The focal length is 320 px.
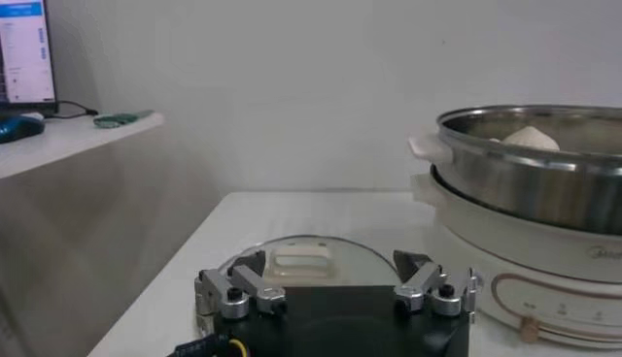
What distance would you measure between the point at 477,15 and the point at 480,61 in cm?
8.8

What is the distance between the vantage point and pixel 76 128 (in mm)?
533

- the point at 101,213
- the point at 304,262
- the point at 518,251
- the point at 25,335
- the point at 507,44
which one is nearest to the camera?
the point at 518,251

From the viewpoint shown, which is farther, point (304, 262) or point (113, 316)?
point (113, 316)

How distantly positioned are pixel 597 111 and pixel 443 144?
0.897ft

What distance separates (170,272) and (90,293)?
714 mm

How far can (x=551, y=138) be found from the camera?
19.37 inches

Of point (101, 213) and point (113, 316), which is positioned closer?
point (101, 213)

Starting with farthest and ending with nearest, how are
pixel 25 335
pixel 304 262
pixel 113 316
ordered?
pixel 25 335, pixel 113 316, pixel 304 262

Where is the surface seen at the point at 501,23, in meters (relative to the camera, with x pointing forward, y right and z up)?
(0.617, 0.367, 0.308)

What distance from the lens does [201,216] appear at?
33.50 inches

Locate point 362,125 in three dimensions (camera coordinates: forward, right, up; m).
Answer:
(0.719, 0.110, 0.126)

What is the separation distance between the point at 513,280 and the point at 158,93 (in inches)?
30.36

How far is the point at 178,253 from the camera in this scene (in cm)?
55.3

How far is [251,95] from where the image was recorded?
722 millimetres

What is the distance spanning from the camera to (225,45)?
688 mm

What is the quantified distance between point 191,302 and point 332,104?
1.579 ft

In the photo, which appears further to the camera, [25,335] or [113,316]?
[25,335]

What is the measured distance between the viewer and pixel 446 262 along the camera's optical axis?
425mm

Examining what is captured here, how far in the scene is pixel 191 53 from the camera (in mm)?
703

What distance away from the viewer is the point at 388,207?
2.244 ft

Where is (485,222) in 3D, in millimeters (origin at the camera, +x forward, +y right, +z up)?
(352, 190, -46)

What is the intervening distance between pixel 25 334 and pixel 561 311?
5.006 feet
